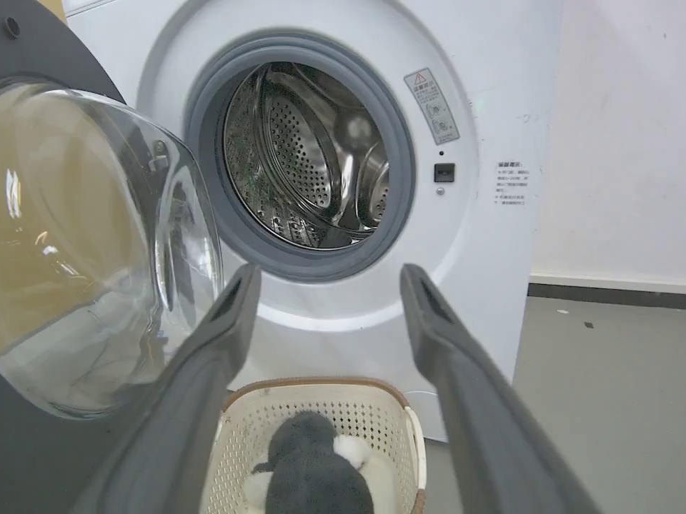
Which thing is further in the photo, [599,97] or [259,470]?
[599,97]

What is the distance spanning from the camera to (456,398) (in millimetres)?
74

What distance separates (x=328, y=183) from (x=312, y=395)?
502 mm

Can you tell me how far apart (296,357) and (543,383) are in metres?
0.505

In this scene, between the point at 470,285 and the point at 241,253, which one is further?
the point at 241,253

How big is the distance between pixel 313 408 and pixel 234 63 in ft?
1.753

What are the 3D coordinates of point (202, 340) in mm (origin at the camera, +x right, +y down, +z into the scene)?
(-33, 20, 81)

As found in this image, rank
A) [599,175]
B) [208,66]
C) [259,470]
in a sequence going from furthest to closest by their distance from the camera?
[599,175], [259,470], [208,66]

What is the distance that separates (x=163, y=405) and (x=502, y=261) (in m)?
0.413

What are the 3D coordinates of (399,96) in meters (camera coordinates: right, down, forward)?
(0.062, -0.176, 0.382)

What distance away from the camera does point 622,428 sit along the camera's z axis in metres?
0.617

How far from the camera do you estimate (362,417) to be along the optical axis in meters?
0.582

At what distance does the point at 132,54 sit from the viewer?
443mm

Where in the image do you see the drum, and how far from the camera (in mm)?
(303, 158), 860 mm

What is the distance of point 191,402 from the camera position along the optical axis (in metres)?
0.067

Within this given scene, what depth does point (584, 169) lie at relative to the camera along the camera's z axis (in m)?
0.793

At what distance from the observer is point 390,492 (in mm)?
527

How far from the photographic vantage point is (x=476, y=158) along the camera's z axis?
0.378 m
